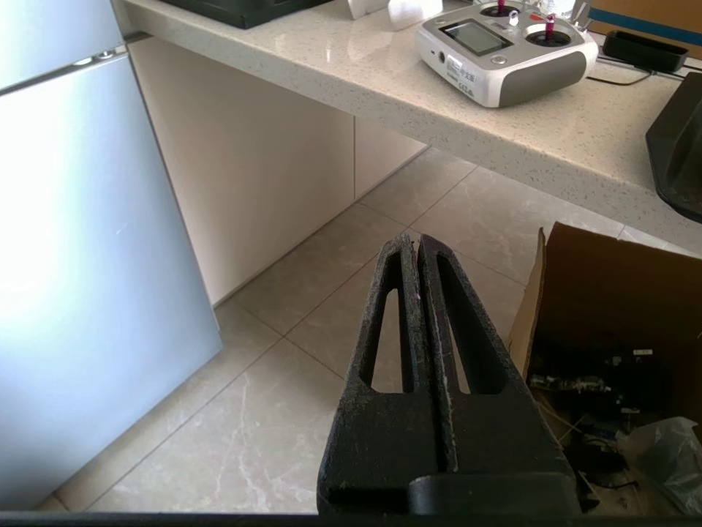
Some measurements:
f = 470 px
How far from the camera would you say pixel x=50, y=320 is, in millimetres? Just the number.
825
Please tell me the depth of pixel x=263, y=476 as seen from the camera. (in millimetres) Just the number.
1041
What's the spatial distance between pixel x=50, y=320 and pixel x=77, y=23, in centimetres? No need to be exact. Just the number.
47
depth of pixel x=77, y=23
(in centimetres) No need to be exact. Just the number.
66
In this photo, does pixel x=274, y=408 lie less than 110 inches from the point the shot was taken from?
Yes.
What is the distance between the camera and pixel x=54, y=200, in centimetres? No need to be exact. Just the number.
74
